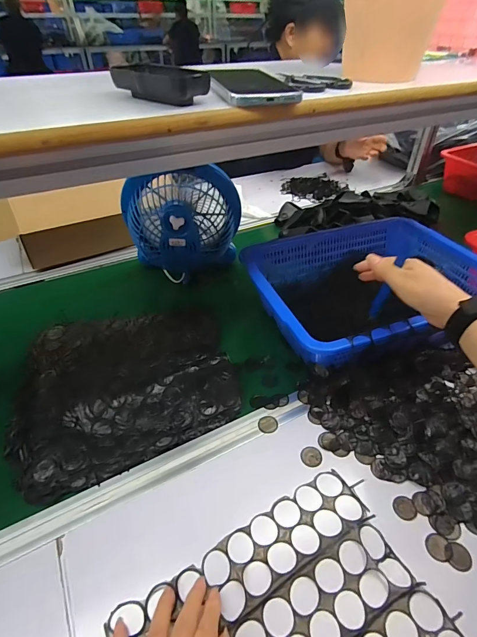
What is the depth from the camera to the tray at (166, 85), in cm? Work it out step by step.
Edges: (110, 74), (209, 91)
True size across the line of sight ≈ 10.4 cm
Apparent size = √((209 − 110)² + (91 − 74)²) = 100 px
Focal length ≈ 360 px
Depth = focal length × true size / apparent size = 360 × 10.4 / 100 = 37.4 cm
